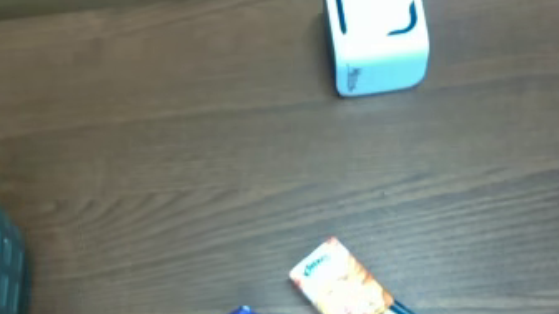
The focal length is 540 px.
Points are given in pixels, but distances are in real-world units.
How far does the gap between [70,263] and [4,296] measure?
87 millimetres

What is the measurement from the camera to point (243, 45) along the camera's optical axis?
613 millimetres

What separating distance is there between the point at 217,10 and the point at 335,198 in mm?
273

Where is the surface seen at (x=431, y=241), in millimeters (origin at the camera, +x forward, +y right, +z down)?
(496, 137, 77)

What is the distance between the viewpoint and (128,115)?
0.580 meters

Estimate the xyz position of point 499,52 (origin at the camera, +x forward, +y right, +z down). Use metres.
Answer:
(0.585, 0.229, -0.109)

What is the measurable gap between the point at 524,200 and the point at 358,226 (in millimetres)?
153

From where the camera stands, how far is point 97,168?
1.812 feet

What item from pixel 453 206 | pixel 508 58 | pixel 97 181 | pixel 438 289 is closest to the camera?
pixel 438 289

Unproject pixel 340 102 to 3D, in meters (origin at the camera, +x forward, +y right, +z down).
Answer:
(0.569, 0.062, -0.056)

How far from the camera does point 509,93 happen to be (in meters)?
0.562

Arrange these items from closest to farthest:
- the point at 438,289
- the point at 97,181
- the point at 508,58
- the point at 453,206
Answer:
the point at 438,289 < the point at 453,206 < the point at 97,181 < the point at 508,58

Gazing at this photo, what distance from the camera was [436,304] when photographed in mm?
470

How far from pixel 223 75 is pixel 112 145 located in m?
0.142

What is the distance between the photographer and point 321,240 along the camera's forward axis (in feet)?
1.650

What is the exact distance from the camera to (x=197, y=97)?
585 mm

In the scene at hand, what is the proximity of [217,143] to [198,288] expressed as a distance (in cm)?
15.1

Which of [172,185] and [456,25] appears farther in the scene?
[456,25]

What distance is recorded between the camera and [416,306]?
47.0cm

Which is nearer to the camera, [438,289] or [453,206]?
[438,289]

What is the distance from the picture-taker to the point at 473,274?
480 millimetres

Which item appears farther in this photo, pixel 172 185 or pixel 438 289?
pixel 172 185

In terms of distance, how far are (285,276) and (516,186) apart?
230mm
